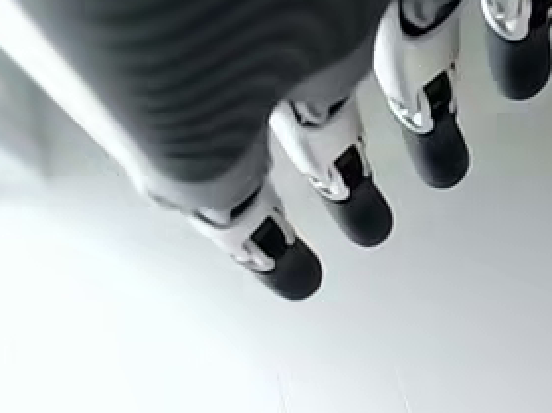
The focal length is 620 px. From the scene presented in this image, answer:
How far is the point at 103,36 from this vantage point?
0.239ft

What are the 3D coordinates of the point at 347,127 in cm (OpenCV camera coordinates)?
(1.7, -1.8, 14.9)

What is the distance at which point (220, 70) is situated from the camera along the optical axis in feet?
0.261

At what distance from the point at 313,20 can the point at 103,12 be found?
0.026 metres

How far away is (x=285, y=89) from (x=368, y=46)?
1.5 centimetres

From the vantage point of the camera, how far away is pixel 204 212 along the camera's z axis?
4.78 inches

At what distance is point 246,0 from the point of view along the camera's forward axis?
0.245ft

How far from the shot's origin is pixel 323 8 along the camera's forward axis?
8.3 cm

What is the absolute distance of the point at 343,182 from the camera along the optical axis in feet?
0.524

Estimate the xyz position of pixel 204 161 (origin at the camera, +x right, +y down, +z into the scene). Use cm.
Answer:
(-1.0, -0.6, 9.3)

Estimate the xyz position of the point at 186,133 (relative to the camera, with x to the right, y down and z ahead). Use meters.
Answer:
(-0.011, -0.009, 0.087)

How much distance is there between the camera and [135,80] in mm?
78

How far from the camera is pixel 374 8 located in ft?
0.292

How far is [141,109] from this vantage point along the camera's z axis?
83 millimetres
